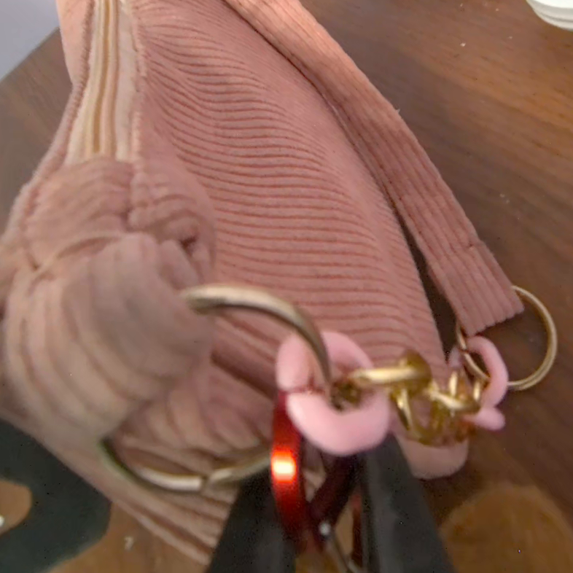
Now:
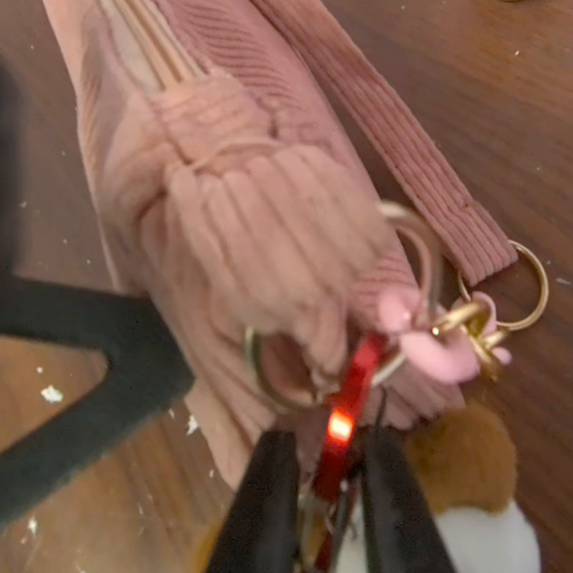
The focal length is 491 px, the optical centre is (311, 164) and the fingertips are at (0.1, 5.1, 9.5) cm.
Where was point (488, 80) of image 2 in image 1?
[565, 125]
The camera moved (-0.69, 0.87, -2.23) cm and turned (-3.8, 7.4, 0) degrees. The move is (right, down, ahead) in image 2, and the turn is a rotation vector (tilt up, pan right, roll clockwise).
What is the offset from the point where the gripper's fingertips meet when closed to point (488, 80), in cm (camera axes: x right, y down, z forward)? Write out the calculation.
Same point in image 1: (565, 125)
Lens distortion: small, but non-square pixels can throw off triangulation
Estimated depth ~ 24.7 cm
Right of the camera ~ 8.9 cm
Down from the camera ~ -4.0 cm
Offset = (right, down, depth) - fingertips = (8.9, -4.0, 24.7) - (0.1, 5.1, 9.5) = (8.8, -9.1, 15.2) cm
Would closing now pinch that exact spot? no
